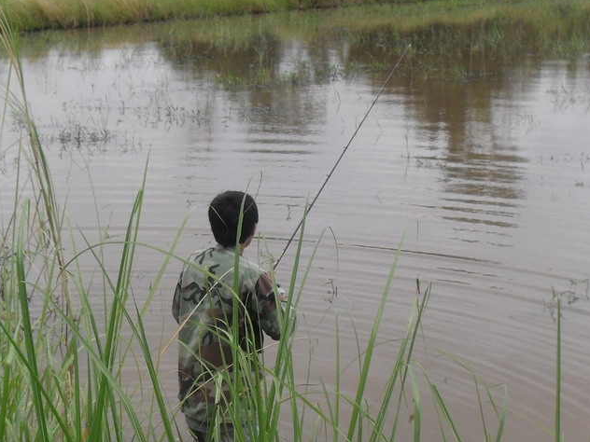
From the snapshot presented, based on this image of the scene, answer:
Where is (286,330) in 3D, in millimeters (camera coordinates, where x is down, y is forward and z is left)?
(224, 1939, 18)

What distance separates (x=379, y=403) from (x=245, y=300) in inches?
59.1

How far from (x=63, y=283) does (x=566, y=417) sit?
2616 millimetres

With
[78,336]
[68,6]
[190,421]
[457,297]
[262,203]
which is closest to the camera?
[78,336]

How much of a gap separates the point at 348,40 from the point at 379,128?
28.7 ft

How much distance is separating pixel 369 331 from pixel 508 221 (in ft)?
7.19

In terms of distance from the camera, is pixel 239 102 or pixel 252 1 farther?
pixel 252 1

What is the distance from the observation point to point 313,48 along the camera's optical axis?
17965 mm

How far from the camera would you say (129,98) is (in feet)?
42.6

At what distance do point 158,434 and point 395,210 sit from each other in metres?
3.73

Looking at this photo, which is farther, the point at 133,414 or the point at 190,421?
the point at 190,421

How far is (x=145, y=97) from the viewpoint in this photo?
42.8 feet

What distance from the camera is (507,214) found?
735 cm

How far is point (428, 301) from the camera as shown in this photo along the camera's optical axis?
18.6 ft

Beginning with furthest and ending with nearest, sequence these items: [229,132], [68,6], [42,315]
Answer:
[68,6], [229,132], [42,315]

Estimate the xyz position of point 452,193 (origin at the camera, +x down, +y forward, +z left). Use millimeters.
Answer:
(-229, 7942, -1311)

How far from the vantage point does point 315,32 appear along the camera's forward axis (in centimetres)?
2080

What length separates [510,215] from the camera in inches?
288

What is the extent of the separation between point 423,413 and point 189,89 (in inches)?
379

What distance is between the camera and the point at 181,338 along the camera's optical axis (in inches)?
150

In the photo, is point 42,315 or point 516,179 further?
point 516,179

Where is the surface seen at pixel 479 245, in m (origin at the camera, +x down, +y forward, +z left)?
(0.17, 6.62, -1.28)

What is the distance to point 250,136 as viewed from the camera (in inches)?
410
